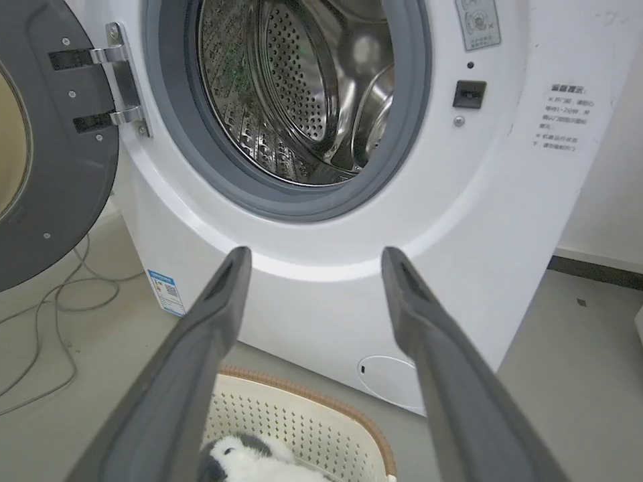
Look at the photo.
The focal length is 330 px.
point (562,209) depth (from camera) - 271 millimeters
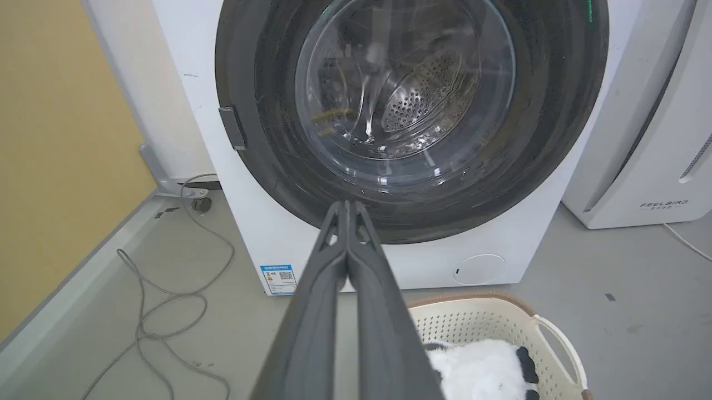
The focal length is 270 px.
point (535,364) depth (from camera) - 417 millimeters
